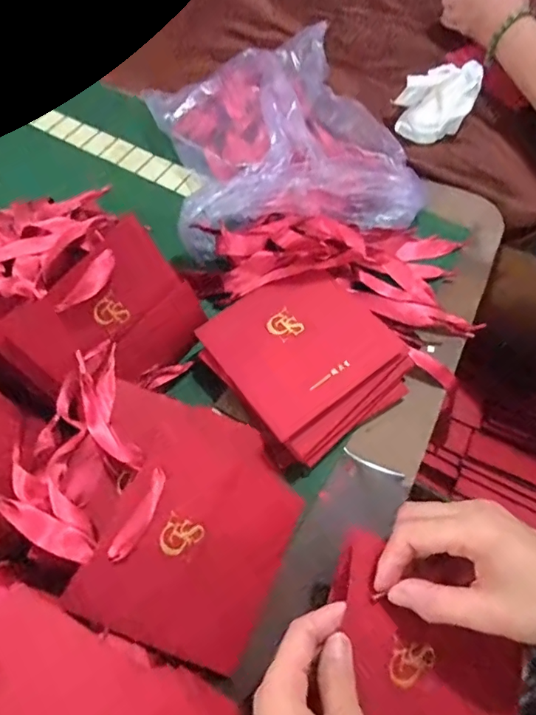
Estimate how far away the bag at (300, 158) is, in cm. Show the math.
Edges: (178, 232), (401, 145)
True size ≈ 28.2 cm
Apparent size = √((401 - 178)² + (232 - 145)²) = 239 px
Focal length ≈ 480 px
Distance from the camera = focal length · true size / apparent size = 480 · 28.2 / 239 = 56.6 cm
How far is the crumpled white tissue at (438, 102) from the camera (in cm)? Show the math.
Edges: (393, 101), (475, 101)
True size ≈ 10.8 cm
Apparent size = 475 - 393 = 82 px
Distance from the camera = focal length · true size / apparent size = 480 · 10.8 / 82 = 63.2 cm
